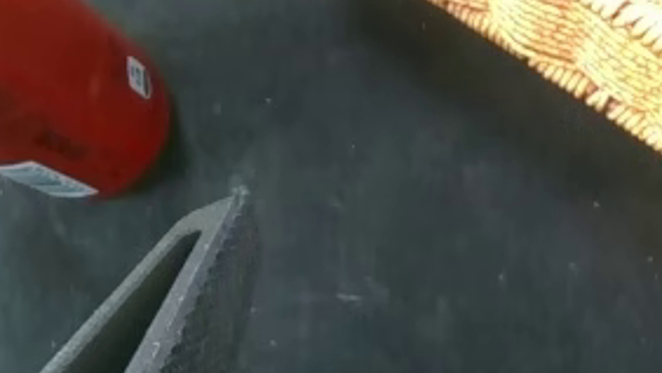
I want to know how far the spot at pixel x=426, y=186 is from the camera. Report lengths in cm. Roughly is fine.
Estimated at 24 centimetres.

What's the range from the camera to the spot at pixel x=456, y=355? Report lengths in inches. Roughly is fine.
It's about 9 inches away.

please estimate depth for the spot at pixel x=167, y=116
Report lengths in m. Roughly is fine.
Its depth is about 0.27 metres.

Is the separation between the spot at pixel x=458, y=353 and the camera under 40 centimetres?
yes

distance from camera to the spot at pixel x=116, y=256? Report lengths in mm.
262 millimetres or so.

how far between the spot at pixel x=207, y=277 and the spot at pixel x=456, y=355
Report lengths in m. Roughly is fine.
The distance is about 0.13 metres.

